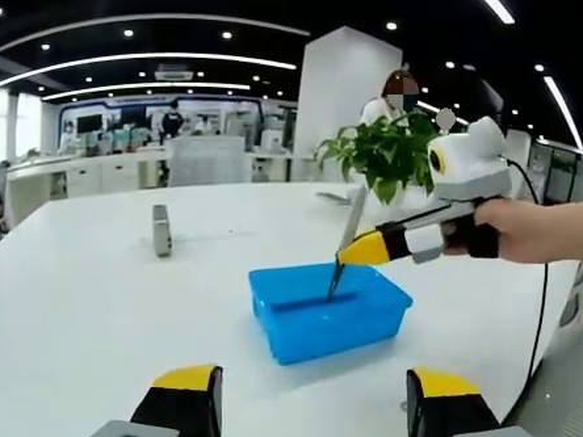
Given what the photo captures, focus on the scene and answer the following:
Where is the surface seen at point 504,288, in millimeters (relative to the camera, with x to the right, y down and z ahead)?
(416, 132, 412)

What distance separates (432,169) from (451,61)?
406.6cm

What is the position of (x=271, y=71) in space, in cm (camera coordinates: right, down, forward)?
(-43.1, -276.8, 469.2)

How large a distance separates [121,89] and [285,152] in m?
3.75

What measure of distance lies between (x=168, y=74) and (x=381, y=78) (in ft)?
12.46

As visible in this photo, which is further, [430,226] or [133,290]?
[133,290]

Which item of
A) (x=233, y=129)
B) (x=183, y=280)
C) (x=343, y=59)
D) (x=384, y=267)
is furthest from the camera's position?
(x=233, y=129)

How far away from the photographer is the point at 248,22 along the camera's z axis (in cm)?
312.9

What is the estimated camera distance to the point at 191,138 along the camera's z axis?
1581mm

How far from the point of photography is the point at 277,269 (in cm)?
34.3

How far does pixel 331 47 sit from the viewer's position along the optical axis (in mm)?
2857

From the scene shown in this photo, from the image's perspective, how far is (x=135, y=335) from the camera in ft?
0.88

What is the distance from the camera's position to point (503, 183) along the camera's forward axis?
0.20 meters

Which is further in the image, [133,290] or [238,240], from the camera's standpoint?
[238,240]

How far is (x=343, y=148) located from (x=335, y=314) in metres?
0.56

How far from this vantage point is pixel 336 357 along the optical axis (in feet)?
0.88

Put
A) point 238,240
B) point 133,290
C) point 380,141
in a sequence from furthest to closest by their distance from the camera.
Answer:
point 380,141 > point 238,240 > point 133,290

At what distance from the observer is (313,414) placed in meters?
0.20

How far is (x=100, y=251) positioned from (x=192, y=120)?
4.87 m

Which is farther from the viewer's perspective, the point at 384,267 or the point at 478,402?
the point at 384,267

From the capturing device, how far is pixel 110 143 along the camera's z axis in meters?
4.20

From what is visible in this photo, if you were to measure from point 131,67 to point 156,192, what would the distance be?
4.85 m

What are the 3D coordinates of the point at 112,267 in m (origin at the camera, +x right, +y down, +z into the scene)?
(-0.318, 0.079, 0.409)
